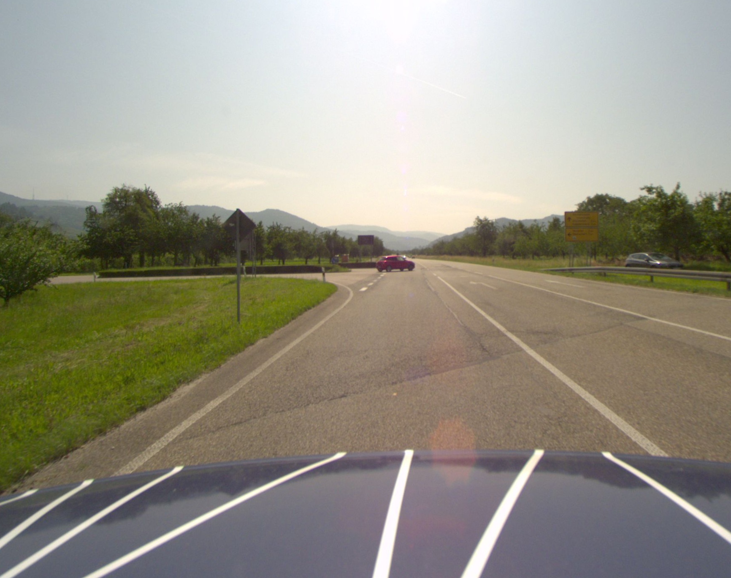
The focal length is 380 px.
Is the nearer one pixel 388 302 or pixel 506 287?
pixel 388 302

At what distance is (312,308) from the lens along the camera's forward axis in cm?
1249

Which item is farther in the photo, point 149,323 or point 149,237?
point 149,237

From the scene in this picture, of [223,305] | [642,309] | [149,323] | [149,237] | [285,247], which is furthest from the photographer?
[285,247]

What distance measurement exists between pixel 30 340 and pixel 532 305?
1332 centimetres

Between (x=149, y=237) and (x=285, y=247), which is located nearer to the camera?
(x=149, y=237)

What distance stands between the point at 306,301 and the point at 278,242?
2390 inches

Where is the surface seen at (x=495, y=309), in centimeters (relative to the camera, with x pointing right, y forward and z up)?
(397, 1124, -60)

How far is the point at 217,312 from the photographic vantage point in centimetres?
1352

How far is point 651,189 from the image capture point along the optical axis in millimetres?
25309

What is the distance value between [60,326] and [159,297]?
9.05 metres

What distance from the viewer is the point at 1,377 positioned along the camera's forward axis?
7557 mm

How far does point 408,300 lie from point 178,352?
783 centimetres

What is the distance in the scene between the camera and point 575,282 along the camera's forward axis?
1982 centimetres

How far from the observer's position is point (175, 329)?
1105cm

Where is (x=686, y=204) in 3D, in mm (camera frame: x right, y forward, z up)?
(22663, 24161, 5884)

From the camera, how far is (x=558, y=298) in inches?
509

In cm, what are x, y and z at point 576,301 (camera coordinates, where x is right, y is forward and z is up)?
(702, 1203, -42)

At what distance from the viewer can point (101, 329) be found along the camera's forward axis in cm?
1198

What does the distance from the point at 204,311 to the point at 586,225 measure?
2409 cm

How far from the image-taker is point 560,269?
94.8ft

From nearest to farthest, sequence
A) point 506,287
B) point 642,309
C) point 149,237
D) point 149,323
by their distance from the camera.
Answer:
1. point 642,309
2. point 149,323
3. point 506,287
4. point 149,237

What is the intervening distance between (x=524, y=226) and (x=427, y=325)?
7497 centimetres
